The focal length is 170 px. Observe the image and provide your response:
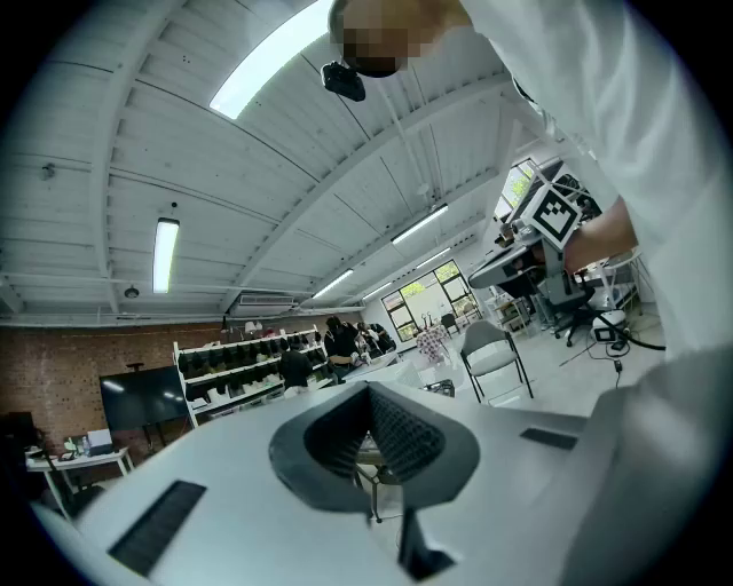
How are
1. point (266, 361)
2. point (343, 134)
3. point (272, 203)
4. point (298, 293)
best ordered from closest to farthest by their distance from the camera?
point (343, 134), point (272, 203), point (266, 361), point (298, 293)

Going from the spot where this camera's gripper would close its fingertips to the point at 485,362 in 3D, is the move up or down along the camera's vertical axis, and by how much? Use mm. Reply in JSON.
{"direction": "down", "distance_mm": 597}

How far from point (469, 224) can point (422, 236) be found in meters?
1.490

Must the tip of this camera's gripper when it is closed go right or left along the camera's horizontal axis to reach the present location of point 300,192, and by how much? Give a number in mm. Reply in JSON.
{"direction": "left", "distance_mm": 758}

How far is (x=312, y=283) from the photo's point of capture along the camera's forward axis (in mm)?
4182

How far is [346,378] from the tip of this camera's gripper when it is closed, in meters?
2.297

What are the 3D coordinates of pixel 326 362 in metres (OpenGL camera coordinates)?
(-0.897, -1.625, -3.962)

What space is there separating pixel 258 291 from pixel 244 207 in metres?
1.959

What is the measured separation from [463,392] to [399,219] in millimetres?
3110

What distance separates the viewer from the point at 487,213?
12.944 feet

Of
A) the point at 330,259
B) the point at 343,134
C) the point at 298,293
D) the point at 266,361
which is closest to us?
the point at 343,134

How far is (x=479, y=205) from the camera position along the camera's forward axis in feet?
11.981

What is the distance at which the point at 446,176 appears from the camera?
241.8 centimetres

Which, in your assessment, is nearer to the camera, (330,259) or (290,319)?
(330,259)

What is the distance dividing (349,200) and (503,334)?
2.469m

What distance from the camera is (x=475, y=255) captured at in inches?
181.24

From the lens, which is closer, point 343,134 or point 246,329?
point 343,134

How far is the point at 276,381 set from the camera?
2791 mm

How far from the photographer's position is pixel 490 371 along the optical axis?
121.5 cm

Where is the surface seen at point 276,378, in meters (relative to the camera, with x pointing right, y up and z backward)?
(-1.625, -1.550, -2.832)

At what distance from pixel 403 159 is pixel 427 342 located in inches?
139.57

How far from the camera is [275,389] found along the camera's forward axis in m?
2.732

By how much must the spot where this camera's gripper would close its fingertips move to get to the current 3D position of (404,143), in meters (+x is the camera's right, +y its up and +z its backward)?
(0.422, 1.661, -1.351)

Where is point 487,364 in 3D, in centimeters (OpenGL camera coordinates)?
(112.5, -63.8, -132.6)

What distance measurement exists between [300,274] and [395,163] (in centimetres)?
272.7

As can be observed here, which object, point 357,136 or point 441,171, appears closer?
point 357,136

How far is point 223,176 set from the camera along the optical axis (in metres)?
1.176
